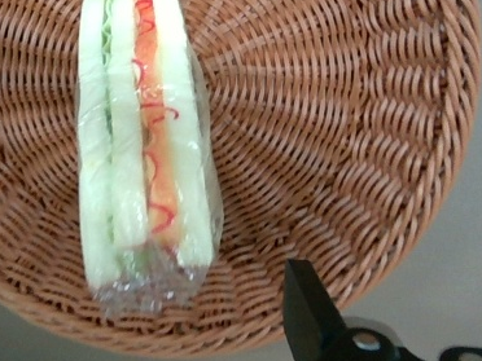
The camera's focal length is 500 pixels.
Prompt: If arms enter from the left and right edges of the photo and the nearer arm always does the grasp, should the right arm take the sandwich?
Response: No.

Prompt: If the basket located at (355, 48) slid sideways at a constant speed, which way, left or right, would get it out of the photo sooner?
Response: Right.

